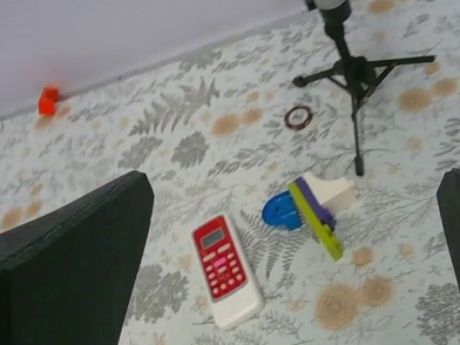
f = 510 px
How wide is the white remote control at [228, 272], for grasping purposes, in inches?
It's about 2.0 in across.
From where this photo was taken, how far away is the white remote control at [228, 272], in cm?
Somewhere near 54.7 cm.
